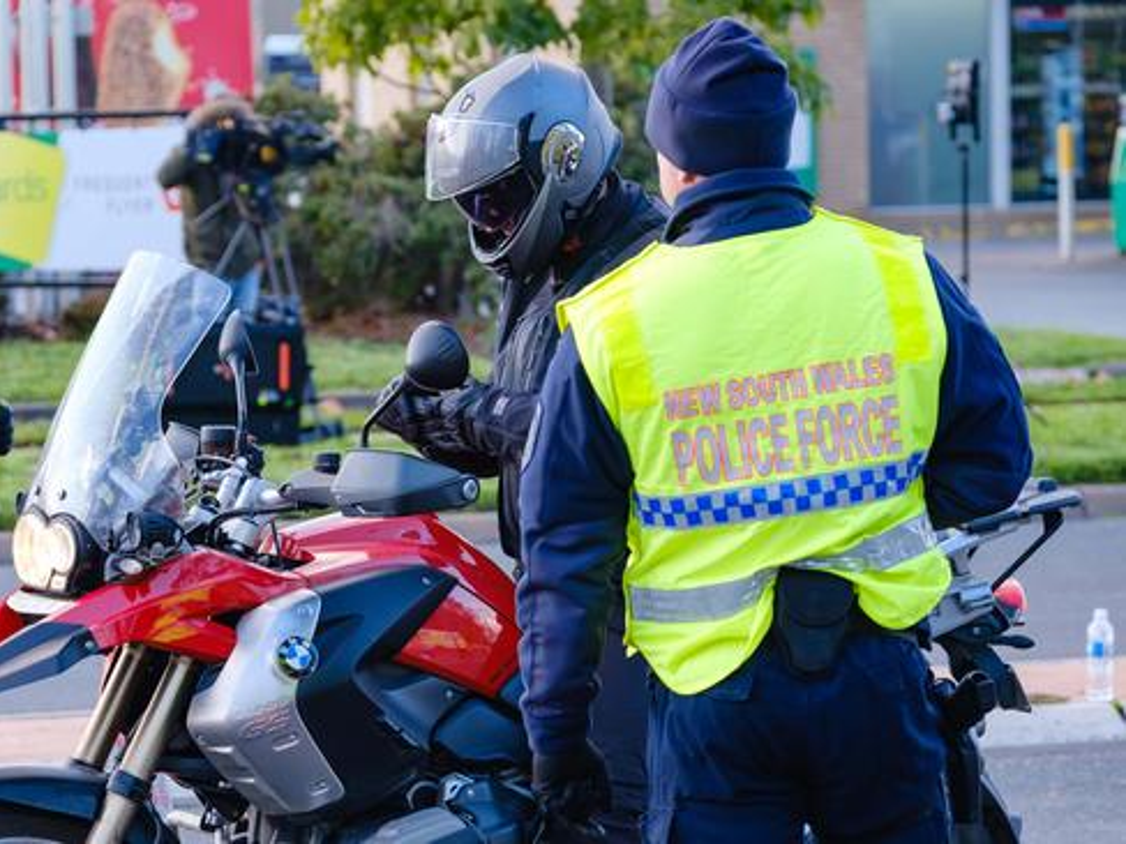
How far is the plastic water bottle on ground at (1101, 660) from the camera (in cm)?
1456.4
